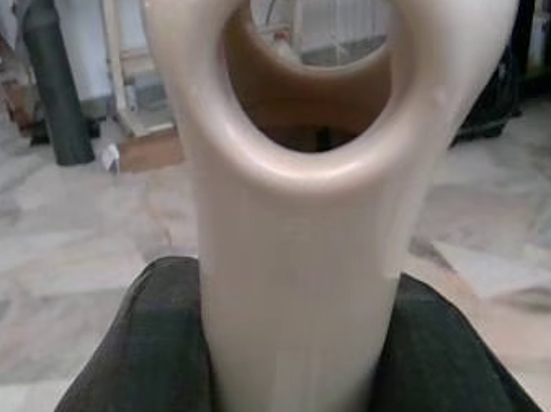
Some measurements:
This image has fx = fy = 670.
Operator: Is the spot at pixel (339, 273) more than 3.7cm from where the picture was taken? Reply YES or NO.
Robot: YES.
